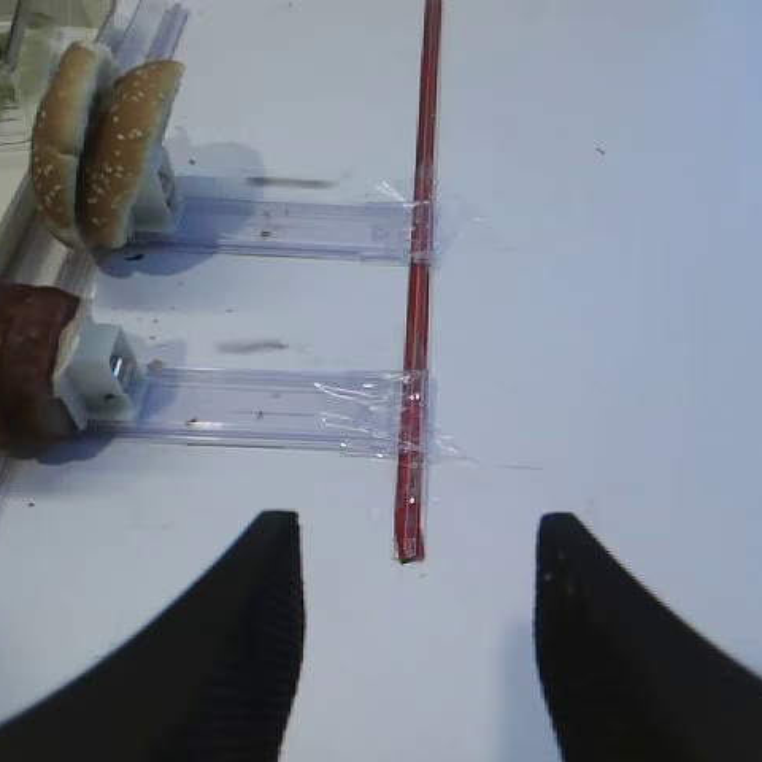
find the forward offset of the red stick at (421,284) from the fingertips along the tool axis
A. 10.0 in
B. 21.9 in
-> A. 10.0 in
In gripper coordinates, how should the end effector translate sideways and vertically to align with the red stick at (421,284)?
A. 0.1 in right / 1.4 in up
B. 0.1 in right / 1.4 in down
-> B. 0.1 in right / 1.4 in down
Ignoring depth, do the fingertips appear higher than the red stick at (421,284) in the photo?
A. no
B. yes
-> A. no
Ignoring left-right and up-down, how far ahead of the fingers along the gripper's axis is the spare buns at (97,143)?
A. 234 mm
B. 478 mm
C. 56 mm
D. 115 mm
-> A. 234 mm
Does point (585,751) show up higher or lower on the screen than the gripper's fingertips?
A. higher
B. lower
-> B. lower
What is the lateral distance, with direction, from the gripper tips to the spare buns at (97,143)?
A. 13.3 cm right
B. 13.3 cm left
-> B. 13.3 cm left
